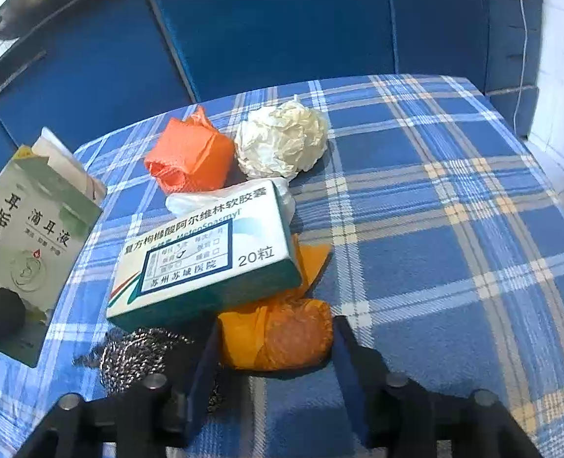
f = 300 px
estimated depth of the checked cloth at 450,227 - 14.6 cm
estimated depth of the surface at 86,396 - 12.6 cm
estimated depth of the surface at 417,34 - 55.7 cm
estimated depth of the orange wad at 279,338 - 10.7 cm
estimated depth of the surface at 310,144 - 18.1 cm
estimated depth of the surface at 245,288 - 11.0 cm
